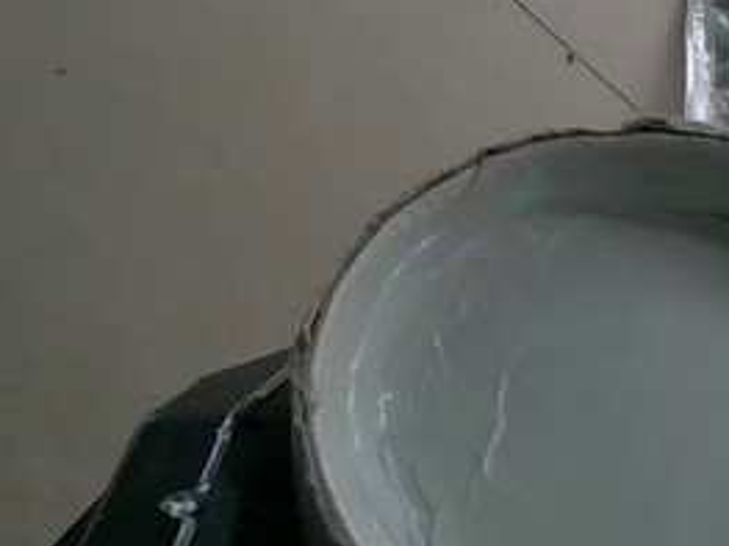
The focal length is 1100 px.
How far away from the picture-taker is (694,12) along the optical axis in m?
0.314

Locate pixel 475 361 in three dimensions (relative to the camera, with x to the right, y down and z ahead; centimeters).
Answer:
(0.8, 0.6, 8.0)

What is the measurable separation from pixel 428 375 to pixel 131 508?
22 millimetres

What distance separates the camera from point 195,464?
0.075 m

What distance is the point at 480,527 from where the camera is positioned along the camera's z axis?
7.1cm

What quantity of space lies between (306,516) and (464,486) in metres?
0.011

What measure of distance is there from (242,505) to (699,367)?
34mm

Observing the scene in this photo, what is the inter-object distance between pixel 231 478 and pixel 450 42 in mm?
250

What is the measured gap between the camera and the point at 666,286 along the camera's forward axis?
8.3cm

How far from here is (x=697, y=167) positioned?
0.086 m

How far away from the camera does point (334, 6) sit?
32.8cm

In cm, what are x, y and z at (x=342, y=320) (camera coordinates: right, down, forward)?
(-0.1, 0.3, 8.0)

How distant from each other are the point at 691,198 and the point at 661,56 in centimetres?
22.8

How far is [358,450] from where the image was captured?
2.91 inches

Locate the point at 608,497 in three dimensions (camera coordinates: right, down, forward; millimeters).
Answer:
(16, 15, 73)

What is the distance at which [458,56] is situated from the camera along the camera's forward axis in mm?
306

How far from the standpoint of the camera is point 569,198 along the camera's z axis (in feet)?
0.288
